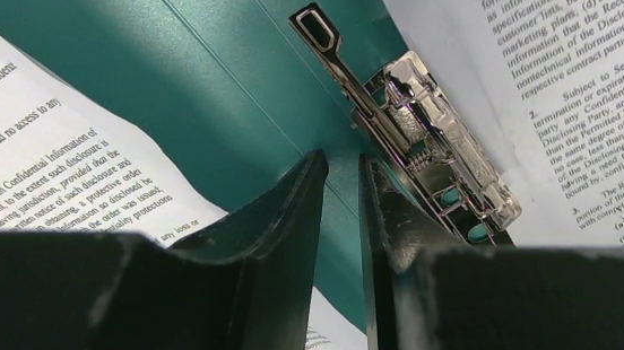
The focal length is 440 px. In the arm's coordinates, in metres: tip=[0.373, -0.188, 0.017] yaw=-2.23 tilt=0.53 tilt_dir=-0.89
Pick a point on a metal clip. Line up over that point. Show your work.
Metal clip: pixel (405, 112)
Spot straight below the gripper: (338, 158)
Offset right in the image ≈ 0.022 m
Offset up in the image ≈ 0.018 m
Image right, in the arm's axes = (cos(yaw), sin(yaw)) = (cos(-2.23), sin(-2.23)) = (-0.612, -0.790)
Image up, in the arm's axes = (-sin(yaw), cos(yaw)) = (0.790, -0.612)
Move = offset right × image right + offset up × image up = 0.022 × (-0.612, -0.790) + 0.018 × (0.790, -0.612) = (0.001, -0.028) m
Target = tip + move = (0.373, -0.188) + (0.001, -0.028) = (0.374, -0.216) m
Length of the move = √(0.001² + (-0.028)²) = 0.028 m
Already lined up (within 0.02 m)? 0.028 ≥ 0.02, so no
